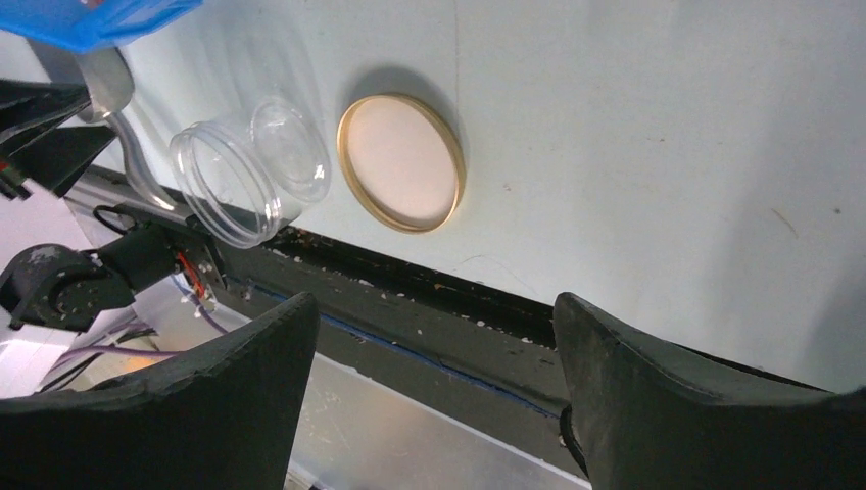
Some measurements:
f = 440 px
Prompt: If the gold-rimmed lid @ (398,147) marks the destination, how far should the gold lid @ (389,219) travel left/right, up/down and forward/back as the camera sees it? Report lengths in cm. Count right and up and forward as positive. Answer in JSON.
Response: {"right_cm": 0.9, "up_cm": 4.0, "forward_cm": -3.1}

Prompt: The gold lid @ (389,219) stays where it is. Does the blue bin @ (82,26) need to move up or down in the image to get there? Answer in JSON.
Response: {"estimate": "down"}

Prompt: For the blue bin @ (82,26) to end up at the gold lid @ (389,219), does it shift right or left? Answer in JSON.
Response: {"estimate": "right"}

Prompt: Is the gold lid @ (389,219) too wide for fingers limited to a 10 cm opening? Answer in JSON.
Response: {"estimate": false}

